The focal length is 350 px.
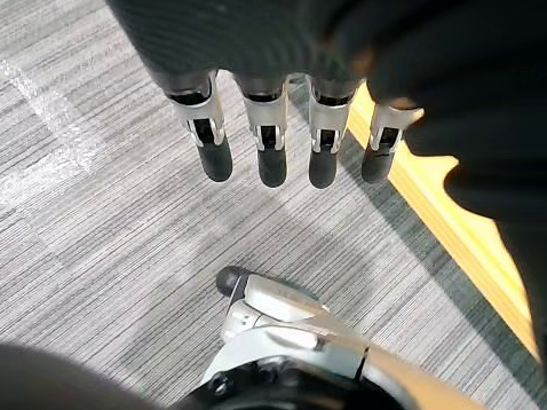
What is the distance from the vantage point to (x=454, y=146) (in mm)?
78

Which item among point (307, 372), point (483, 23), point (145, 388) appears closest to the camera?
point (483, 23)

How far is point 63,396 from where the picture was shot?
0.08 m

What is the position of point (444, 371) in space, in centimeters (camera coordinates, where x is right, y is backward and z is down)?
(30.8, -57.1, 29.9)

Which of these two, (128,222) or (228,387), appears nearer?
(228,387)

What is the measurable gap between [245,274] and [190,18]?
21.19 inches

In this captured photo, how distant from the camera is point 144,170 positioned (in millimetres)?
652

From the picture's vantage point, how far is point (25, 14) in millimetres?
717

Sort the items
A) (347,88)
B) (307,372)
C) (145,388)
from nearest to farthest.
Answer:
(347,88), (307,372), (145,388)

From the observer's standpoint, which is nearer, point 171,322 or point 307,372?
point 307,372

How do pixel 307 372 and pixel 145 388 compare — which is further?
pixel 145 388

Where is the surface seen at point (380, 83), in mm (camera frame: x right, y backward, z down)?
(23, -74, -26)

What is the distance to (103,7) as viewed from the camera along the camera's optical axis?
732mm

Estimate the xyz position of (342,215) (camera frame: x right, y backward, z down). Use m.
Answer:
(0.130, -0.634, 0.021)

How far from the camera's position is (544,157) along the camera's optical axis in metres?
0.06

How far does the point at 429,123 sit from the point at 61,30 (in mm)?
819

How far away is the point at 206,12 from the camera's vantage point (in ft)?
0.25

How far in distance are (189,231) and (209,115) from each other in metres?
0.50

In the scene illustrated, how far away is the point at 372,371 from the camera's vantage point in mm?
147

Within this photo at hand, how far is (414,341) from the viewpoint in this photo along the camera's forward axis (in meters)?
0.58

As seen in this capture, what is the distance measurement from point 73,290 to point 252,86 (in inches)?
23.31

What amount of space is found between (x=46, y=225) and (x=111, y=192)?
0.375ft

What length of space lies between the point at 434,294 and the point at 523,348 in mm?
201
